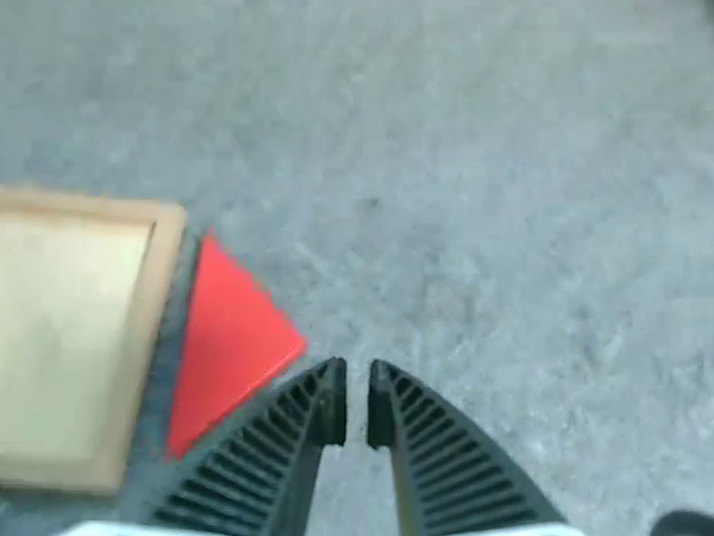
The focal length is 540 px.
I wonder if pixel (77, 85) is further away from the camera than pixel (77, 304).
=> Yes
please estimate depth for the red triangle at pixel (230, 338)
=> Around 220 millimetres
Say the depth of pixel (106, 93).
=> Around 276 millimetres
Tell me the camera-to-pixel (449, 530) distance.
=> Around 79 millimetres
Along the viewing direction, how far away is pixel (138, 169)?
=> Around 259 millimetres
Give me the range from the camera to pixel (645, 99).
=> Around 302 millimetres
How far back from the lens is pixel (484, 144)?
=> Around 281 millimetres
